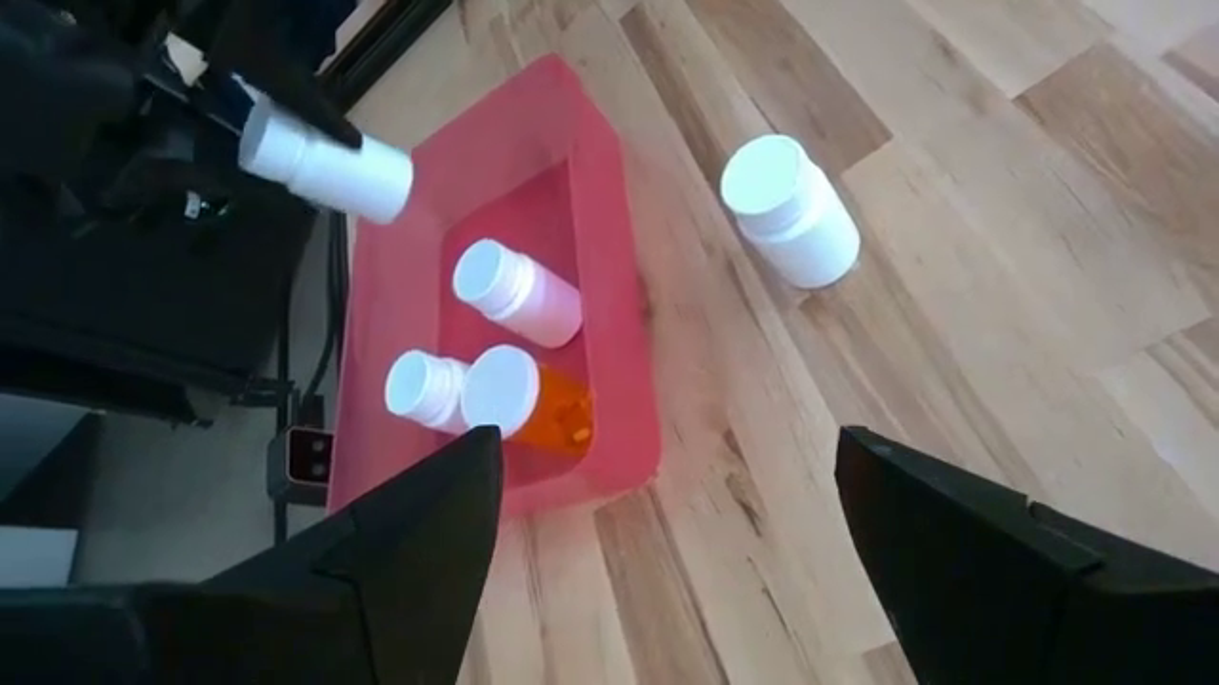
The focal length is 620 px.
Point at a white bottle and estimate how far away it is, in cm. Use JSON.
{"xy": [776, 191], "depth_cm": 23.7}
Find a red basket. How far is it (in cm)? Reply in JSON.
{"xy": [519, 168], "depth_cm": 43.4}
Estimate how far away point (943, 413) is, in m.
0.24
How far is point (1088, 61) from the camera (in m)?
0.25
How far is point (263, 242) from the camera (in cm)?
253.0
